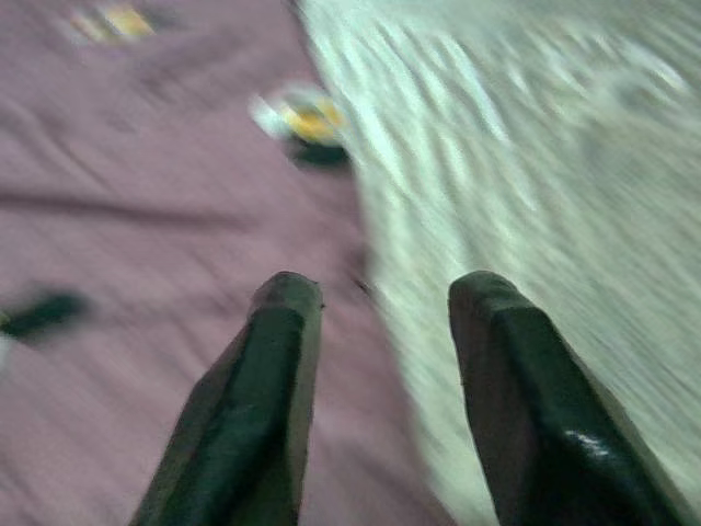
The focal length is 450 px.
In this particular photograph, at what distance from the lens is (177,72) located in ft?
1.505

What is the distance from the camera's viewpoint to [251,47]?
487mm

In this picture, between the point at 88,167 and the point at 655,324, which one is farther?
the point at 88,167

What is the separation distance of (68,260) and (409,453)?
241 mm

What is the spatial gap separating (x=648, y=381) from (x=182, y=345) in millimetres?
258

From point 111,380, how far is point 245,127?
0.248 m

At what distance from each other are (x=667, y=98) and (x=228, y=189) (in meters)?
0.443

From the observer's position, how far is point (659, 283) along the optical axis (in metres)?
0.297

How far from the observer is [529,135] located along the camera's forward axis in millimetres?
416

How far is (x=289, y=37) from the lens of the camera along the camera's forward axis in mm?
499

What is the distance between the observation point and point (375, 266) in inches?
11.92

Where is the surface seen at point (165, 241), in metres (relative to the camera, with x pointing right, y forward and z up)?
(-0.123, 0.296, 0.012)

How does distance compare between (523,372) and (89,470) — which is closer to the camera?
(523,372)

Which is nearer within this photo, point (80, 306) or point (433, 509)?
point (433, 509)

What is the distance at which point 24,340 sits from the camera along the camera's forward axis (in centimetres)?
23.9

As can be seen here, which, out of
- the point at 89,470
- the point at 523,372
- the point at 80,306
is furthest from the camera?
the point at 80,306

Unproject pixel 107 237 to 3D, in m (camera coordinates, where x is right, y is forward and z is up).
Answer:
(-0.165, 0.302, 0.015)

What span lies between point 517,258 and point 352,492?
7.56 inches

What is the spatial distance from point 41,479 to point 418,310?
0.211 m

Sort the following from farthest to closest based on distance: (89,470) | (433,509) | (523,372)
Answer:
(433,509) > (89,470) > (523,372)

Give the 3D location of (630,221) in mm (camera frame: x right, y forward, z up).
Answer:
(211, 337, 29)

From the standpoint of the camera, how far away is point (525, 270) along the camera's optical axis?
30.9cm

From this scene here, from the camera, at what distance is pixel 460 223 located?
341mm
